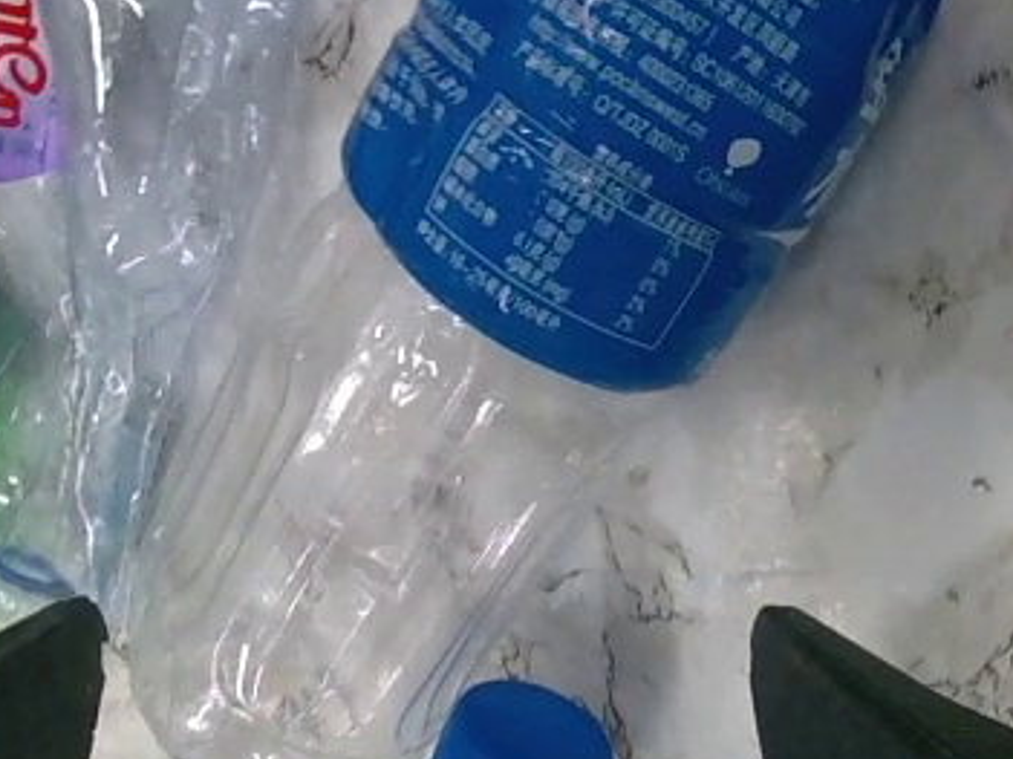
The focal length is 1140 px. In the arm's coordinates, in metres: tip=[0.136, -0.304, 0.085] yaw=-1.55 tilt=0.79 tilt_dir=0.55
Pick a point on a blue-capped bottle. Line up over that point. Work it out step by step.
Blue-capped bottle: at (630, 88)
Going straight down, the gripper lands at: (615, 520)
Gap right in the image ≈ 0.023 m
Gap up in the image ≈ 0.069 m
Image right, in the arm's axes = (cos(yaw), sin(yaw)) = (cos(-1.55), sin(-1.55)) = (0.021, -1.000)
Image up, in the arm's axes = (-sin(yaw), cos(yaw)) = (1.000, 0.021)
Move = gap right × image right + gap up × image up = 0.023 × (0.021, -1.000) + 0.069 × (1.000, 0.021) = (0.069, -0.022) m
New position = tip + move = (0.136, -0.304) + (0.069, -0.022) = (0.205, -0.326) m
Distance to move = √(0.069² + (-0.022)²) = 0.072 m
Already lined up (within 0.02 m)? 0.072 ≥ 0.02, so no
